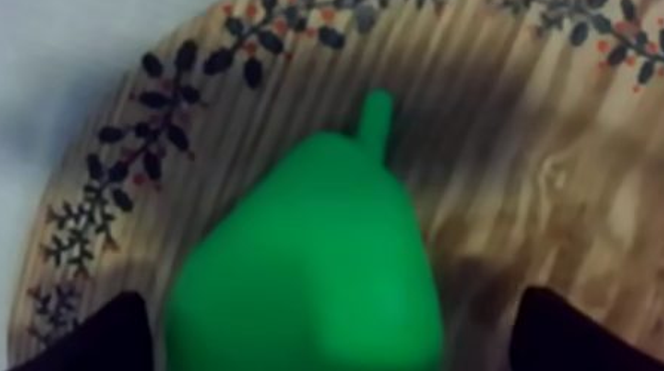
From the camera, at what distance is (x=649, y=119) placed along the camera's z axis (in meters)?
0.168

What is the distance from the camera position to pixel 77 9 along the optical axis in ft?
0.554

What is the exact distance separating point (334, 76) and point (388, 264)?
2.53 inches

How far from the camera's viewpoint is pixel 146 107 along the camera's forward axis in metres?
0.160

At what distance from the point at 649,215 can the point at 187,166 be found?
0.498ft

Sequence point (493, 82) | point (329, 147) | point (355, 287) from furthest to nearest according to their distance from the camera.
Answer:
point (493, 82), point (329, 147), point (355, 287)

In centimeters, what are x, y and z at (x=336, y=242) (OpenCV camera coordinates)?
(0.1, 1.2, 12.4)

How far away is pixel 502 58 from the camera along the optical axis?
16.5cm

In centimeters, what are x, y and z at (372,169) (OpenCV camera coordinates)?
(1.0, -0.4, 13.9)

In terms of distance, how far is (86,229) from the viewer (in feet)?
0.540

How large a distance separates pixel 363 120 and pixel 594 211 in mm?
84

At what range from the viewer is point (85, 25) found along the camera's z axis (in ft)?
0.557

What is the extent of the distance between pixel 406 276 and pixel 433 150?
0.058 metres

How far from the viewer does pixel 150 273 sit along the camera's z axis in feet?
0.556

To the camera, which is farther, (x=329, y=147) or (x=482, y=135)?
(x=482, y=135)

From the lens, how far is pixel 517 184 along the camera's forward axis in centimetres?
17.3

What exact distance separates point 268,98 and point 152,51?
37mm

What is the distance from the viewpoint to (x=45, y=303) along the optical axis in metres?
0.166

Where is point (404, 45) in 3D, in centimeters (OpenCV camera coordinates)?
(2.1, -4.1, 16.3)

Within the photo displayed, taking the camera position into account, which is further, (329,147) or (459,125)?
(459,125)

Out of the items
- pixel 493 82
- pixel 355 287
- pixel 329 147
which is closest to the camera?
pixel 355 287

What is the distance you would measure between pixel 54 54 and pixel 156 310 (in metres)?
0.091

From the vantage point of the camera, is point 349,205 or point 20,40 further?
point 20,40
